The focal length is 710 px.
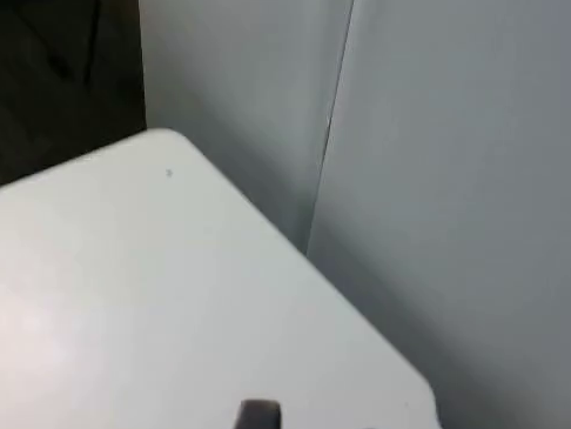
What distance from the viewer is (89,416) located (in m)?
0.653

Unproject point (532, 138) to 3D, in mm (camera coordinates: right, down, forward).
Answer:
(188, -58, 563)

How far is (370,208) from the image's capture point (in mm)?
772

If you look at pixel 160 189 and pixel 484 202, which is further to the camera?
pixel 160 189

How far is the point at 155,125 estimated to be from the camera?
1157mm

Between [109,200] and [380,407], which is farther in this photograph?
[109,200]

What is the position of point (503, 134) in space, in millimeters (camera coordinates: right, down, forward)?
(173, -63, 586)

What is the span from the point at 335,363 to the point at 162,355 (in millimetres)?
177

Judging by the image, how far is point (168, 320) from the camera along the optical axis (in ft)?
2.440

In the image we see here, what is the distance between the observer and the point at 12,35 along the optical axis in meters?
2.527

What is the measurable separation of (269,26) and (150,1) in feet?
0.911

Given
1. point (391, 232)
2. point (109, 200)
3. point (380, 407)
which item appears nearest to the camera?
point (380, 407)

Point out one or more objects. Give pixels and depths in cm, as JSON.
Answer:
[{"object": "grey partition wall", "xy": [471, 193], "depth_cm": 63.9}]

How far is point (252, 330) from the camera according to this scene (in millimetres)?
748

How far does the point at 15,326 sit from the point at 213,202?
0.279 meters

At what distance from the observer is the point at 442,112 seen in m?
0.630

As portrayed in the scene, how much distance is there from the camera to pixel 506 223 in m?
0.619

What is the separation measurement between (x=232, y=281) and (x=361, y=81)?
0.847 feet
